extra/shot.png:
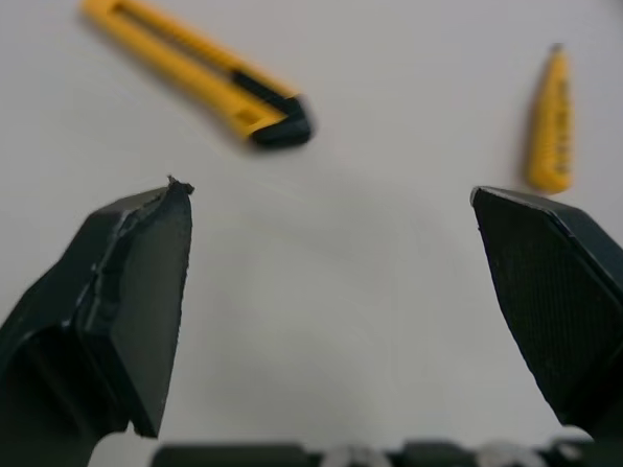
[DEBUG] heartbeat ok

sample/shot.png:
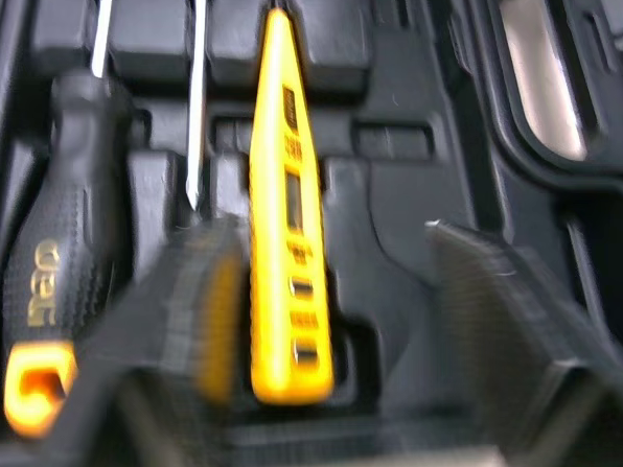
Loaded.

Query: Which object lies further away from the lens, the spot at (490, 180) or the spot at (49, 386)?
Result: the spot at (490, 180)
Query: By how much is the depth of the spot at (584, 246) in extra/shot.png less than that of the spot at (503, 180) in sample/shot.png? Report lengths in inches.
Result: 2.5in
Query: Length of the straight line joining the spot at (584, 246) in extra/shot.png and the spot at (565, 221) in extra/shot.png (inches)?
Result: 0.3in
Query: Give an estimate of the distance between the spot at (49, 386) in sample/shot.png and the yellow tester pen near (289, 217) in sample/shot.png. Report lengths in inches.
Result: 2.6in
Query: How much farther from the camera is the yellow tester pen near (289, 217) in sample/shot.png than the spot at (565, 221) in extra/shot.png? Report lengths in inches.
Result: 1.5in
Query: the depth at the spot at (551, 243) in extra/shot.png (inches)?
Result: 2.7in
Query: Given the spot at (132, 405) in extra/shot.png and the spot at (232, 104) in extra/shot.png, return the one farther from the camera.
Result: the spot at (232, 104) in extra/shot.png
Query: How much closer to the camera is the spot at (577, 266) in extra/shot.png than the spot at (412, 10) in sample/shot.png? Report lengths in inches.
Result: 3.4in
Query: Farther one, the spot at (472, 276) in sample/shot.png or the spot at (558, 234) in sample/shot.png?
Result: the spot at (558, 234) in sample/shot.png
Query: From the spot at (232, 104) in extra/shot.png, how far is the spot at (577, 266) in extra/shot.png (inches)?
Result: 6.6in
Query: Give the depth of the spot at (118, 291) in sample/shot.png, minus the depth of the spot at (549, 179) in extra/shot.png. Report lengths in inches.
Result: -3.9in
